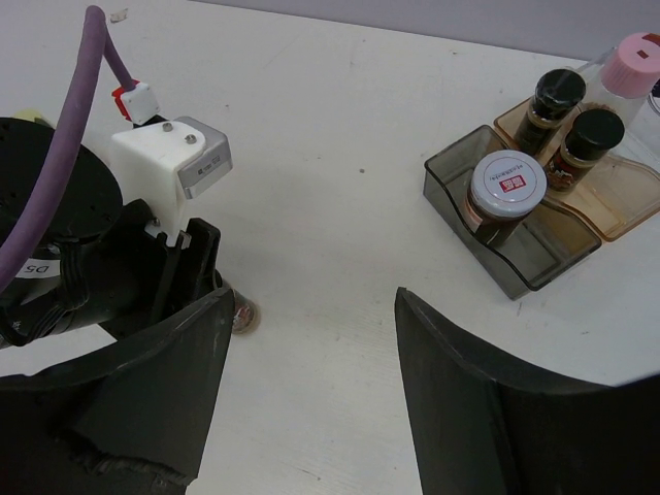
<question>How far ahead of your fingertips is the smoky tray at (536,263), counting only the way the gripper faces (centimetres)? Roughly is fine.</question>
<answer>about 18 cm</answer>
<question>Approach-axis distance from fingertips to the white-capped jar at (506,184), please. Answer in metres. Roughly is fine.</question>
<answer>about 0.19 m</answer>
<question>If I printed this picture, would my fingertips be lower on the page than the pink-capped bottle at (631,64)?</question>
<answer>yes</answer>
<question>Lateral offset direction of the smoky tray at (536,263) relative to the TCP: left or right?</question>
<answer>right</answer>
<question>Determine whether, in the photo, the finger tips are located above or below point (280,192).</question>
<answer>below</answer>
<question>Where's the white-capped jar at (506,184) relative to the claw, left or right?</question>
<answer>right</answer>
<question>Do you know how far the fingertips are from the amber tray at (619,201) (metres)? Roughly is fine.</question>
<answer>about 0.41 m</answer>
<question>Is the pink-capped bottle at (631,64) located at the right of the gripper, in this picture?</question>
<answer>yes</answer>
